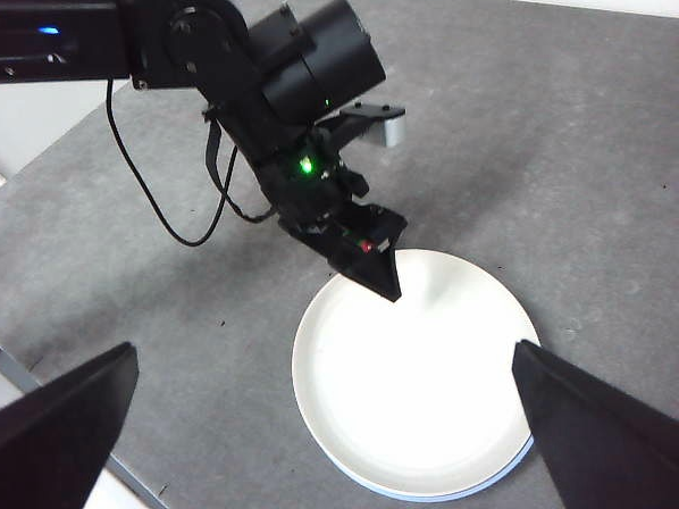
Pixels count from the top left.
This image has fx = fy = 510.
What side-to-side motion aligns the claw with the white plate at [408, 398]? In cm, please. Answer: 7.0cm right
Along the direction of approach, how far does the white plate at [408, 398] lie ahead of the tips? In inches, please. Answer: 9.8in
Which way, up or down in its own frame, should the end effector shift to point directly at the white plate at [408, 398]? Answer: down
